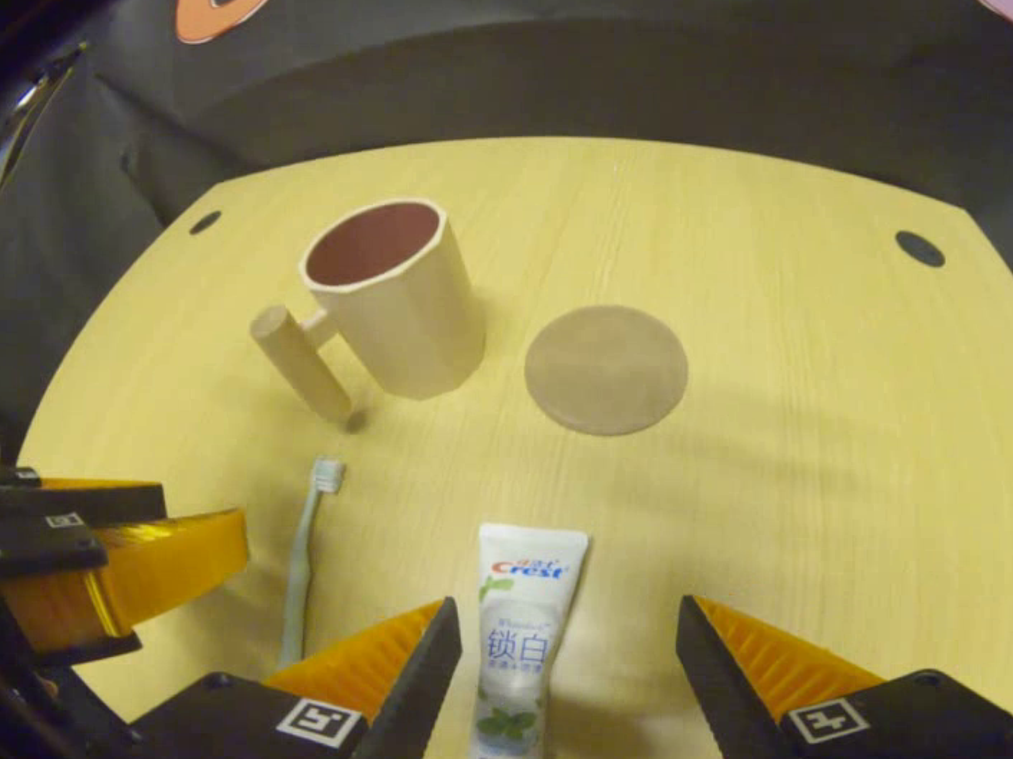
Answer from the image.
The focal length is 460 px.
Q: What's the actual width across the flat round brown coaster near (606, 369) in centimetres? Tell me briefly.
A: Maybe 8.8 centimetres.
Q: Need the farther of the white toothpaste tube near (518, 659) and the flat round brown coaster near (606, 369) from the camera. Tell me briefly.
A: The flat round brown coaster, by depth.
